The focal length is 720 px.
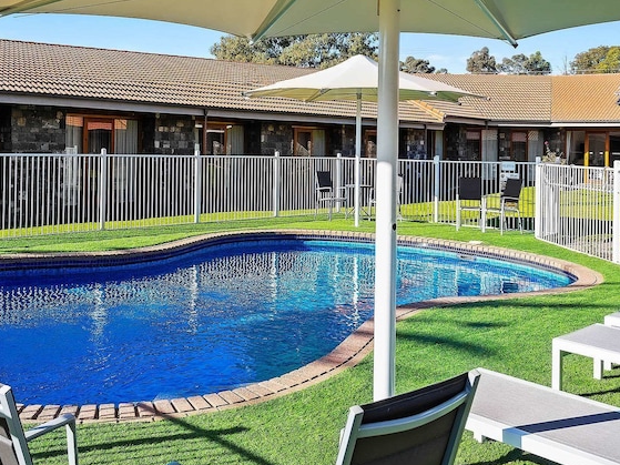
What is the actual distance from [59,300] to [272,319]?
9.75 ft

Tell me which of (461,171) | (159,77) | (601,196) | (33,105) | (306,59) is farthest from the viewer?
(306,59)

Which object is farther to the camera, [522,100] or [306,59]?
[306,59]

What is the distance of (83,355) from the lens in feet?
23.1

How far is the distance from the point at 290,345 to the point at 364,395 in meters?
2.55

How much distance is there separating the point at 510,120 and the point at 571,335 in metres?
27.4

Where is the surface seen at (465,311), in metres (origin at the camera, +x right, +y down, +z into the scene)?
(1.62, 0.83, 7.75)

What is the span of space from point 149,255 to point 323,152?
13.2m

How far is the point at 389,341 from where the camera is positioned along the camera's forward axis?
3444 millimetres

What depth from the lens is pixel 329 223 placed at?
16.4 m

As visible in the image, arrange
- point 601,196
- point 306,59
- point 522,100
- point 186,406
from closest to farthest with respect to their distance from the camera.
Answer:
point 186,406 → point 601,196 → point 522,100 → point 306,59

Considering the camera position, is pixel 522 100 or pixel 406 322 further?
pixel 522 100

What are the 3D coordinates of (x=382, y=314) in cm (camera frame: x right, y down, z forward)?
(33, 38, 342)

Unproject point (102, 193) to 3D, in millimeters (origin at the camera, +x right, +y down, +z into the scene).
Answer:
(-4223, -790, 14460)

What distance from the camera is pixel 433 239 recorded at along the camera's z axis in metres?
14.1

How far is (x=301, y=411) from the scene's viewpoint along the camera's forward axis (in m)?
4.74

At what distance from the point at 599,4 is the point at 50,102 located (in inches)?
534

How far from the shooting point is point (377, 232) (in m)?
3.43

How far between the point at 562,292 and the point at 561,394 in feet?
16.7

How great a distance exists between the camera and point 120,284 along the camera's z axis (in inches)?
416

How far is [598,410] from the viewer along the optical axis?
3.82 m

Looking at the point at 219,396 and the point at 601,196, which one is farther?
the point at 601,196

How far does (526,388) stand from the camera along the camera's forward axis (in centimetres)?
410
